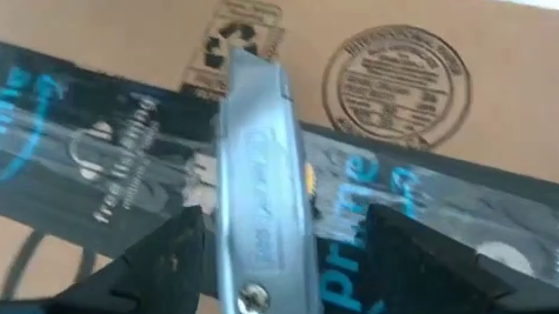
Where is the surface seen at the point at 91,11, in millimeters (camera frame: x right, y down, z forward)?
(-88, -68, 173)

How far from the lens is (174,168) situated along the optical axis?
144mm

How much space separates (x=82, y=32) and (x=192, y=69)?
2.32 inches

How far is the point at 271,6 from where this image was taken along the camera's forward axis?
165 mm

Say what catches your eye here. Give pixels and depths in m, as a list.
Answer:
- knife (263,248): 0.121 m

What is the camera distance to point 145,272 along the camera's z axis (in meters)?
0.069

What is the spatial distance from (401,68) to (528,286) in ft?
0.326

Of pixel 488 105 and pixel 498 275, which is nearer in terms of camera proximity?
pixel 498 275

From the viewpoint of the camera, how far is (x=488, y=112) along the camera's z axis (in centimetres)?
13.7

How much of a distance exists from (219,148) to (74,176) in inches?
2.55

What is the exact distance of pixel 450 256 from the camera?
74 mm

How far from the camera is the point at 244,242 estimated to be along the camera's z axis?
121mm

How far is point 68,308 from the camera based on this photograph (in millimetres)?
41

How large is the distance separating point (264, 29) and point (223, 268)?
0.099 meters

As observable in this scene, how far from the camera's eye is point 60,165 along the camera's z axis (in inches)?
5.90

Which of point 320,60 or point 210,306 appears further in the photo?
point 320,60

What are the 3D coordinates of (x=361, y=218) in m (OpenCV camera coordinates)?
(0.027, 0.021, 0.130)
